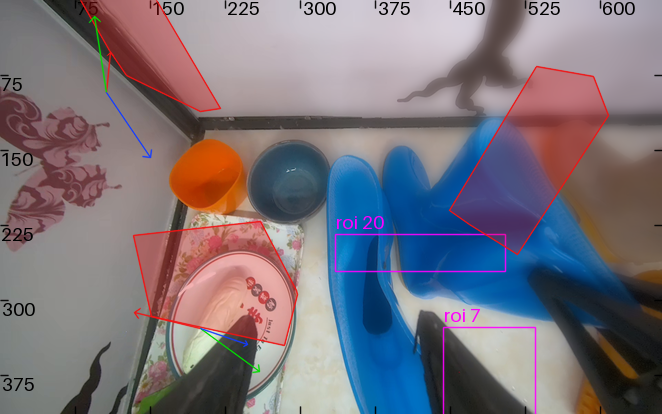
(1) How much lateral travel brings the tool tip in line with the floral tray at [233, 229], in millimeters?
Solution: left: 180 millimeters
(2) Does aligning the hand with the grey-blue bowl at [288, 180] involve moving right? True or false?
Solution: false
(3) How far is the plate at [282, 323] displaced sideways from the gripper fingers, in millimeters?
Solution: left: 79 millimeters
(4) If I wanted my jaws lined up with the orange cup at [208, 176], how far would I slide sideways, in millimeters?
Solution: left: 232 millimeters
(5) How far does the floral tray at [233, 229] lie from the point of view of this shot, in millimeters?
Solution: around 416 millimeters
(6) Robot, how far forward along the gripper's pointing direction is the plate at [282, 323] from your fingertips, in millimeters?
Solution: around 177 millimeters
